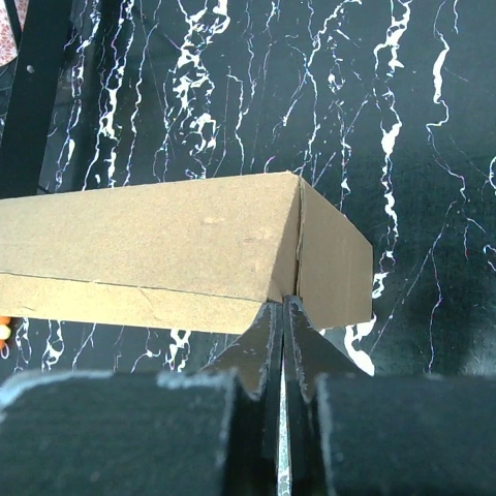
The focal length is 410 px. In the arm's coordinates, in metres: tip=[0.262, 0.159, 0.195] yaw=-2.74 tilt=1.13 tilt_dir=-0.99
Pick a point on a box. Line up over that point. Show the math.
Box: at (185, 253)
Going straight down, the gripper lands at: (330, 315)
Gap right in the picture: about -0.034 m
Gap up in the picture: about 0.020 m
Picture right, in the arm's axes = (cos(yaw), sin(yaw)) = (cos(-2.74), sin(-2.74)) = (-0.920, -0.391)
Picture up, in the arm's axes = (-sin(yaw), cos(yaw)) = (0.391, -0.920)
Move = gap right * picture right + gap up * picture up = -0.034 * (-0.920, -0.391) + 0.020 * (0.391, -0.920) = (0.039, -0.005) m
Goal = tip + move = (0.262, 0.159) + (0.039, -0.005) = (0.301, 0.154) m
Length of the move = sqrt(0.039^2 + (-0.005)^2) = 0.039 m
Lined up before moving (within 0.02 m)? 0.039 >= 0.02, so no
